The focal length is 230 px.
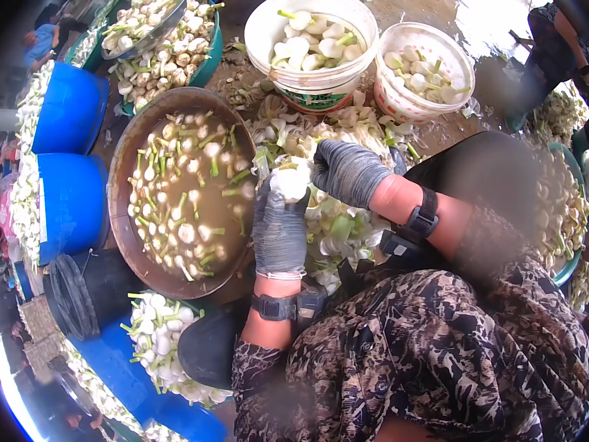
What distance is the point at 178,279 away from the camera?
68.6 centimetres

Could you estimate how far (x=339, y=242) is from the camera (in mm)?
546

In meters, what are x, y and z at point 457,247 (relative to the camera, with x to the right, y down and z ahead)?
(0.203, 0.032, 0.229)

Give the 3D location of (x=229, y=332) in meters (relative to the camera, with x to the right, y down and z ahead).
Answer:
(-0.118, 0.197, 0.357)

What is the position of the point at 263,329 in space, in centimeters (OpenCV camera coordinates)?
(-4.5, 15.7, 29.9)

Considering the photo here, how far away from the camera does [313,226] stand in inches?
22.07

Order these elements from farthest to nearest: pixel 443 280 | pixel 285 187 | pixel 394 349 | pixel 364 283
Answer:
1. pixel 364 283
2. pixel 285 187
3. pixel 443 280
4. pixel 394 349

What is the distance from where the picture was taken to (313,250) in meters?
0.595

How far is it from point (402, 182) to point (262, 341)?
294mm

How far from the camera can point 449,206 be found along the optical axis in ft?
0.779

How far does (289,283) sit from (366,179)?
0.577 feet

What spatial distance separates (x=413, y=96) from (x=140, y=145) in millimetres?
863

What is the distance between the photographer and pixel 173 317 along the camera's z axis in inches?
24.25

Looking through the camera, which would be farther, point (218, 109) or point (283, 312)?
point (218, 109)

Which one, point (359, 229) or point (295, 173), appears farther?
point (359, 229)

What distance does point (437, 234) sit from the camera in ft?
0.785

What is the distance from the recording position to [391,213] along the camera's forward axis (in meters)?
0.260

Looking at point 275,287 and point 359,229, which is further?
point 359,229

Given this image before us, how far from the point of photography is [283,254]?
297mm

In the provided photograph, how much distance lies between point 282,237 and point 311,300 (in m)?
0.093

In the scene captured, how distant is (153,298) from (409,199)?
780mm

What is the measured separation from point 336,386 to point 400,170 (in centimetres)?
57.0

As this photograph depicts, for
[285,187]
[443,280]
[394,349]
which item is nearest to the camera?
[394,349]
